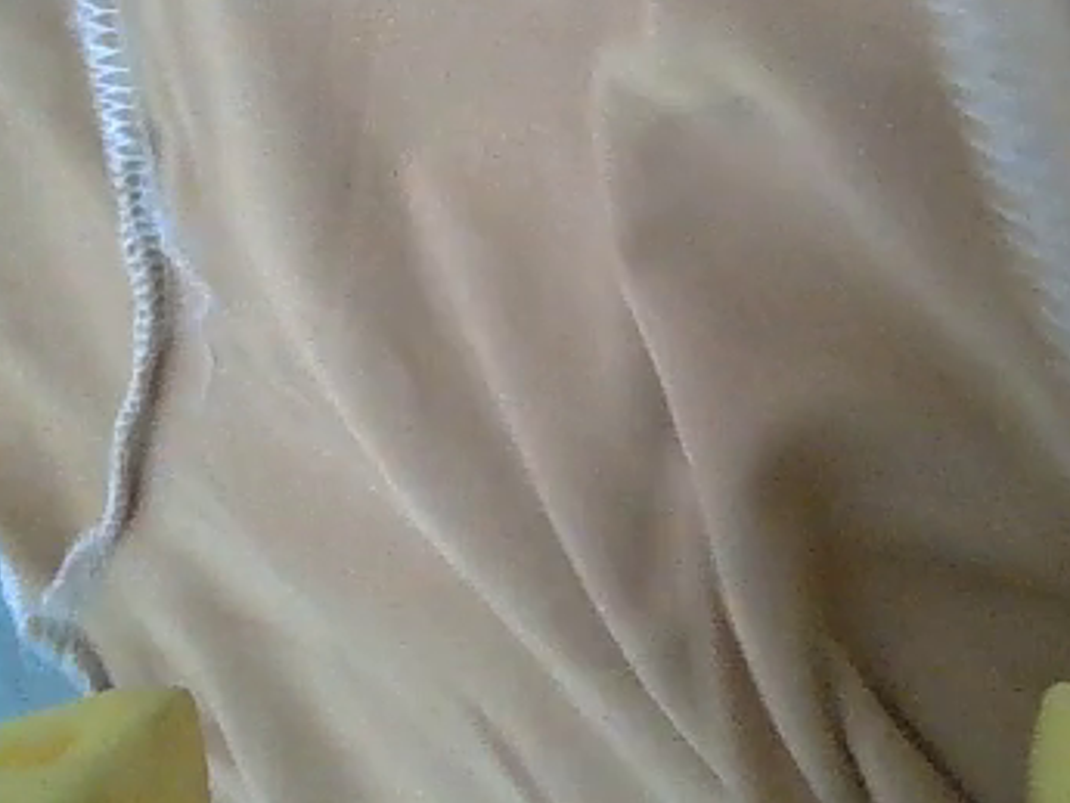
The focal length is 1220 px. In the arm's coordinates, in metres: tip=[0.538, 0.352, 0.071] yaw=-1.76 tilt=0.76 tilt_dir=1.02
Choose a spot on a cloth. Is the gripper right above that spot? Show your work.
Cloth: at (717, 373)
Spot straight below the gripper: (796, 622)
Error right in the picture ≈ -0.009 m
Error up in the picture ≈ 0.022 m
Picture right, in the arm's axes = (cos(yaw), sin(yaw)) = (cos(-1.76), sin(-1.76)) = (-0.188, -0.982)
Picture up, in the arm's axes = (-sin(yaw), cos(yaw)) = (0.982, -0.188)
Move = error right * picture right + error up * picture up = -0.009 * (-0.188, -0.982) + 0.022 * (0.982, -0.188) = (0.023, 0.005) m
New position = tip + move = (0.538, 0.352) + (0.023, 0.005) = (0.561, 0.357) m
Distance to move = sqrt(0.023^2 + 0.005^2) = 0.024 m
Lined up (within 0.02 m)? 0.024 >= 0.02, so no
